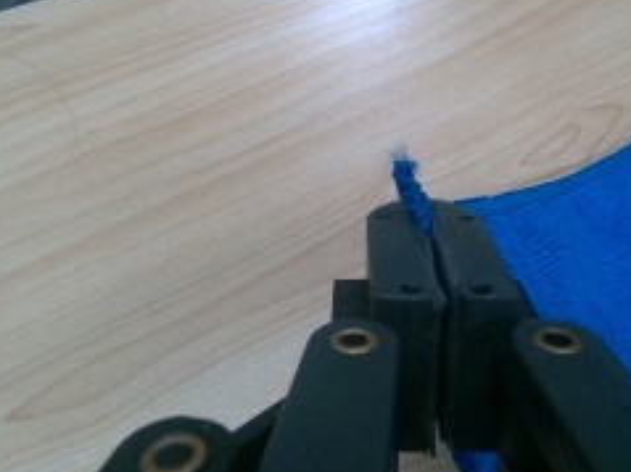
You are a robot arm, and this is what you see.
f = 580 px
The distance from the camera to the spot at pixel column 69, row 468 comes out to 0.166 meters.
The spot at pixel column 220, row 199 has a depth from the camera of 0.213 meters.
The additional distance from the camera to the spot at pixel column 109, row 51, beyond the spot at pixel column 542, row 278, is 0.063 meters.
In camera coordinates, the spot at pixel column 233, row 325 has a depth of 0.188 meters.
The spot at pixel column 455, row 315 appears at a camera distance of 0.080 meters.
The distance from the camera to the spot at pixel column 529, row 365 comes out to 0.066 meters.
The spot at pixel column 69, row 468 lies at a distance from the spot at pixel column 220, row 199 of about 0.097 meters.
